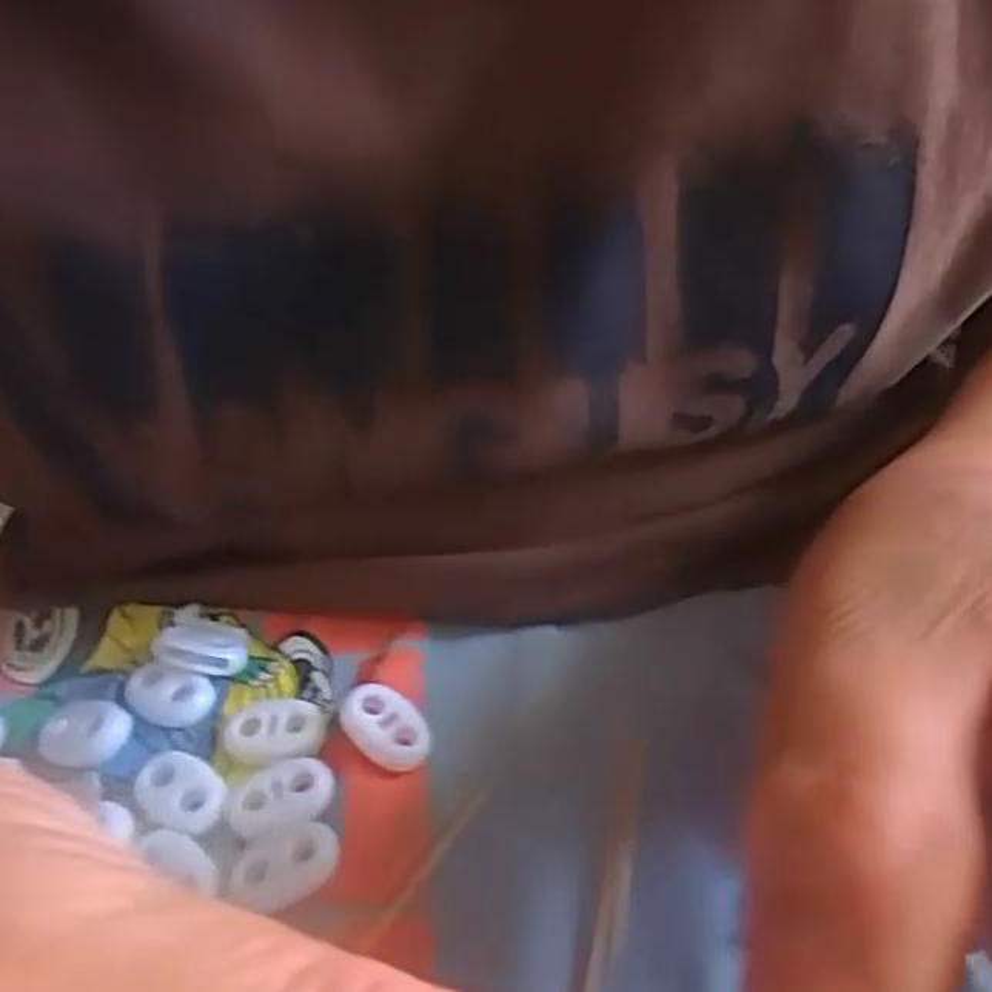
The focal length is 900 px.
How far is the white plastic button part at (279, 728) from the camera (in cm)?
20.5
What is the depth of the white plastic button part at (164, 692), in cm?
21.3
